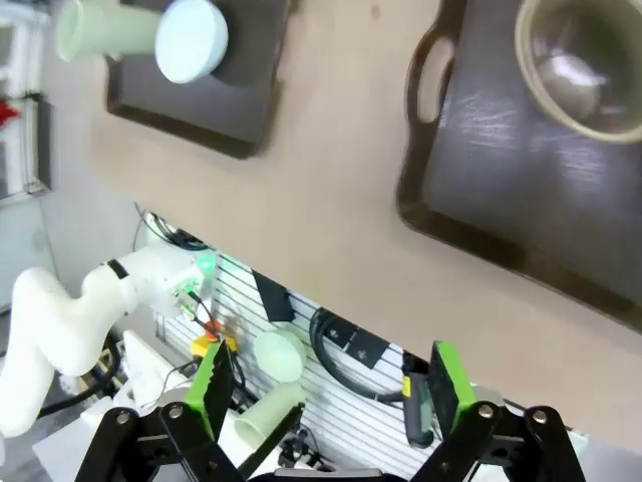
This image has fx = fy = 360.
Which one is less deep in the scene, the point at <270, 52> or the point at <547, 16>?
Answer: The point at <547, 16>.
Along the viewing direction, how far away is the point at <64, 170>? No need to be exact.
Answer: About 264 centimeters.
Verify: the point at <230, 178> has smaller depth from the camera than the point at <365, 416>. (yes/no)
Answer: Yes.
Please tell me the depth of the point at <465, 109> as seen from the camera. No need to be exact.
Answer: About 31 centimeters.
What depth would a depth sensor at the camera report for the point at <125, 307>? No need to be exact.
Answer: About 65 centimeters.
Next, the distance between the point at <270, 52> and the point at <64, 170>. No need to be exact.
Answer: About 321 centimeters.
